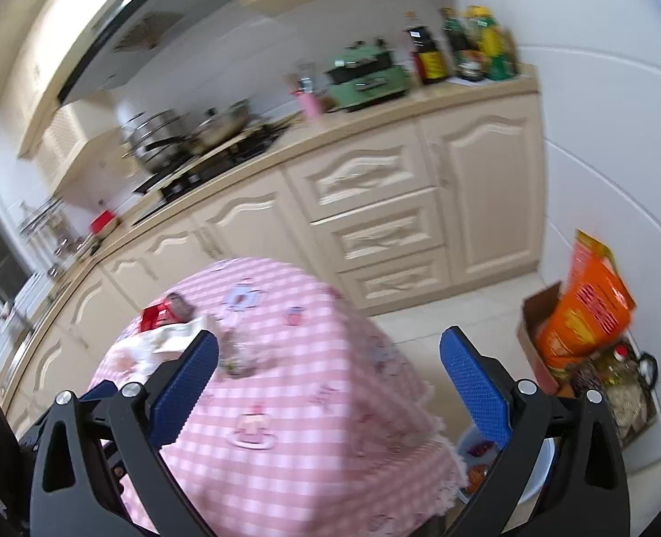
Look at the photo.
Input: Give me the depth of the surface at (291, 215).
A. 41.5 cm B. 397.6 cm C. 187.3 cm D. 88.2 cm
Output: D.
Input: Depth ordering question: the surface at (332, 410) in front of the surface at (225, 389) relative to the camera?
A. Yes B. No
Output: A.
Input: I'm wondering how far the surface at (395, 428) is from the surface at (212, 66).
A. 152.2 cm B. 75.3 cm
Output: A.
